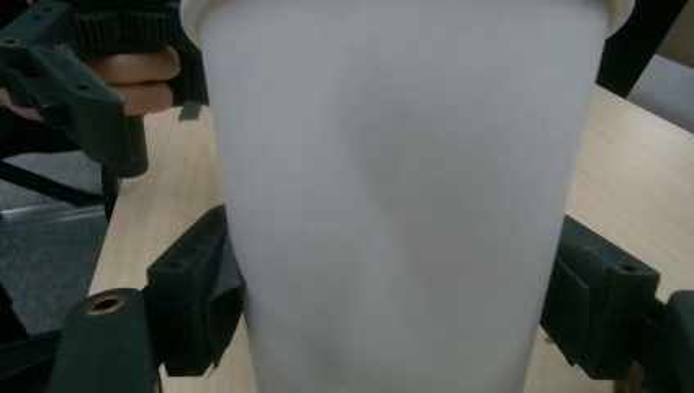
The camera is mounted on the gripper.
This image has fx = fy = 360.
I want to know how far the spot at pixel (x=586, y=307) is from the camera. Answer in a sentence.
I'd estimate 2.7 in.
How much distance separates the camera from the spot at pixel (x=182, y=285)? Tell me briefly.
Somewhere near 2.4 in.
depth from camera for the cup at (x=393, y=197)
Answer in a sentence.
The camera is 2.0 in from the cup at (x=393, y=197).
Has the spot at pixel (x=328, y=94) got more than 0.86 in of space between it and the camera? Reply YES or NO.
YES.
